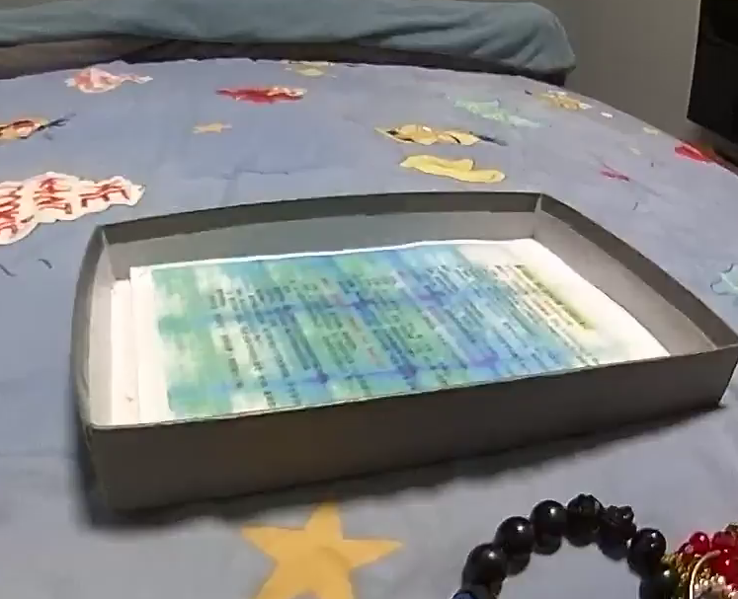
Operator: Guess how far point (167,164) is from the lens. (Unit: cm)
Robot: Estimated at 52.3 cm.
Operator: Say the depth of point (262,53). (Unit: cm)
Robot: 117.4 cm from the camera.
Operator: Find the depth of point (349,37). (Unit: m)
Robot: It's about 1.206 m away.
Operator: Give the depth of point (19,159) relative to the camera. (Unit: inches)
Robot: Roughly 20.9 in from the viewpoint.
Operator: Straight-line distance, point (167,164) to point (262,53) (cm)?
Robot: About 75.6 cm, straight-line.
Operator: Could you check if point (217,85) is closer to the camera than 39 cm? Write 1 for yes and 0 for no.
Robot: 0
